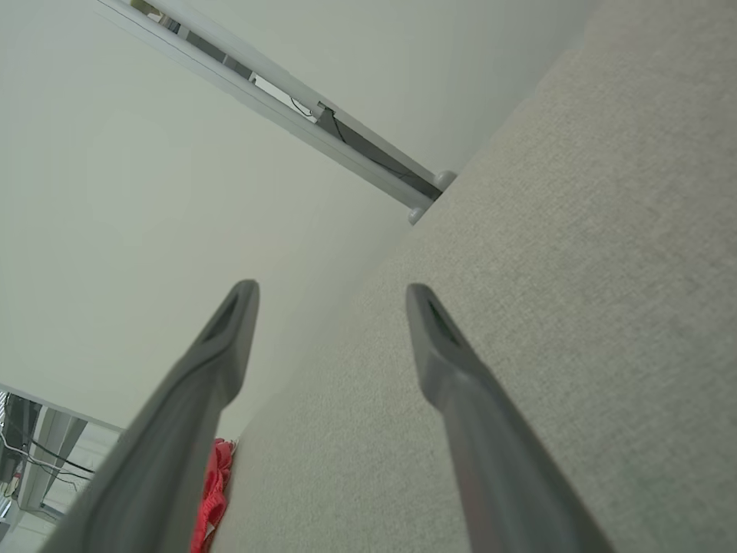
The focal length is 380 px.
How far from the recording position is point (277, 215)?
726 mm

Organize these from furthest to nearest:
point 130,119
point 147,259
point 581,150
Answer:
point 147,259 > point 130,119 > point 581,150

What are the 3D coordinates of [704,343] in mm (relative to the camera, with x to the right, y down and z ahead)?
(123, 25, 143)

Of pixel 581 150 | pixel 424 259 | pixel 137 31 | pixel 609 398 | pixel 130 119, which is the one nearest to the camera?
pixel 609 398

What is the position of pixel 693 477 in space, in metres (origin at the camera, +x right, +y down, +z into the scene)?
(0.109, 0.067, 0.129)

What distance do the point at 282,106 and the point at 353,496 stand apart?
600 mm

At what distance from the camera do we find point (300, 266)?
78.8 cm

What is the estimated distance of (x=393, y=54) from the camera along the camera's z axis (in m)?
0.600

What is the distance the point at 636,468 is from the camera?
14.3 cm

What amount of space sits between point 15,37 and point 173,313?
1.885 feet

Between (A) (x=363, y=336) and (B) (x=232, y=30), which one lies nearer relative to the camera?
(A) (x=363, y=336)

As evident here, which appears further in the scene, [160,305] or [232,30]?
[160,305]

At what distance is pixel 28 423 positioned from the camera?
3.562 feet

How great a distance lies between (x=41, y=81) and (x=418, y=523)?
83.4 cm

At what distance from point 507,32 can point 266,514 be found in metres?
0.731

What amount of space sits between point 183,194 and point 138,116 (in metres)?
0.152

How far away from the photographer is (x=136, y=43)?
56.2 centimetres

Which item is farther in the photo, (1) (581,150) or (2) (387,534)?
(1) (581,150)

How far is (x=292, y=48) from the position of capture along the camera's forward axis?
587 millimetres

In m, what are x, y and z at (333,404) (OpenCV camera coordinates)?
(-0.033, 0.120, 0.353)

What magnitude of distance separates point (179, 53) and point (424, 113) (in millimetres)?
416

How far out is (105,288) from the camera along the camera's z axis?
0.788 m

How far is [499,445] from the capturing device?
0.212ft
